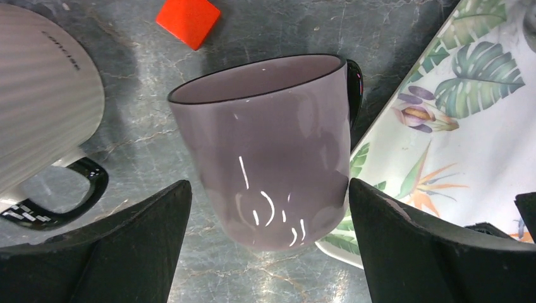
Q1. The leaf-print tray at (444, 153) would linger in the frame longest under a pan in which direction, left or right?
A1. right

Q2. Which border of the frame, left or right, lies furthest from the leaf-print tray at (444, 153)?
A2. left

